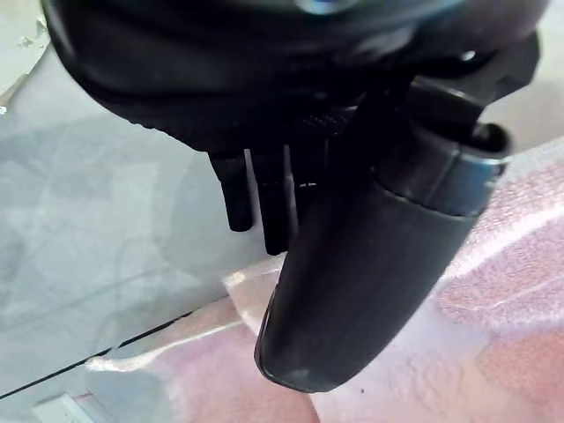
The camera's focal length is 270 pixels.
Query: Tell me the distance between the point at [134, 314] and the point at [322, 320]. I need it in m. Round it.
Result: About 0.25 meters apart.
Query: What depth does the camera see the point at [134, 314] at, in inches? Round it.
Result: The camera is 10 inches from the point at [134, 314].
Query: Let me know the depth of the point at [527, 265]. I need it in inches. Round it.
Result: 4 inches.
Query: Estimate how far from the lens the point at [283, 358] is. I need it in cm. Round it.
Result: Maybe 8 centimeters.
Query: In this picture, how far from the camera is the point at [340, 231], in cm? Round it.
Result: 6 centimeters from the camera.
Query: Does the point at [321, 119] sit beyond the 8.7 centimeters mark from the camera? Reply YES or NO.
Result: NO.
